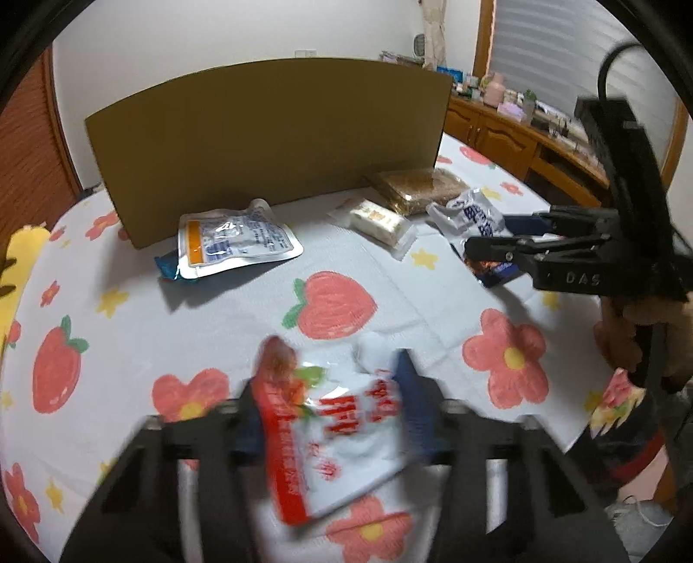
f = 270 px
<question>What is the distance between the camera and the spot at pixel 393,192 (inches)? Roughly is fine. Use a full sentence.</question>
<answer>Measured from the camera, the spot at pixel 393,192 is 8 inches away.</answer>
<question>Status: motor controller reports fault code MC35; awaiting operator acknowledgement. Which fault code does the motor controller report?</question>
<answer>Fault code MC35.</answer>
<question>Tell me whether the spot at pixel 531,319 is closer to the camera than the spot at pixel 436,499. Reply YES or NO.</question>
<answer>NO</answer>
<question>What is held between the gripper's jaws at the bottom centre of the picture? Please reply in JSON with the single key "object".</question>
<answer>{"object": "red and white packet"}</answer>
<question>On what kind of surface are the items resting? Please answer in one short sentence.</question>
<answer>They are resting on a table covered with a white cloth printed with red fruit, red flowers and yellow stars.</answer>
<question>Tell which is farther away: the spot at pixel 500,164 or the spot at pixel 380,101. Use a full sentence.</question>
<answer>For the spot at pixel 500,164 versus the spot at pixel 380,101, the deeper object is the spot at pixel 500,164.</answer>
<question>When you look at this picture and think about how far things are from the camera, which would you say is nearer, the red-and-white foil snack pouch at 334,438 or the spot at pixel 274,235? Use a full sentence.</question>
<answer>Looking at the red-and-white foil snack pouch at 334,438 and the spot at pixel 274,235, the camera sits closer to the red-and-white foil snack pouch at 334,438.</answer>
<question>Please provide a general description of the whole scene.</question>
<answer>The photo shows an indoor room in which several small packets lie on a patterned tablecloth in front of a large brown cardboard panel or box. A gripper in the foreground holds one packet, while a second black gripper, held by a hand, reaches in from the right. A wooden cabinet with assorted items on top stands in the background beside a window with blinds.</answer>
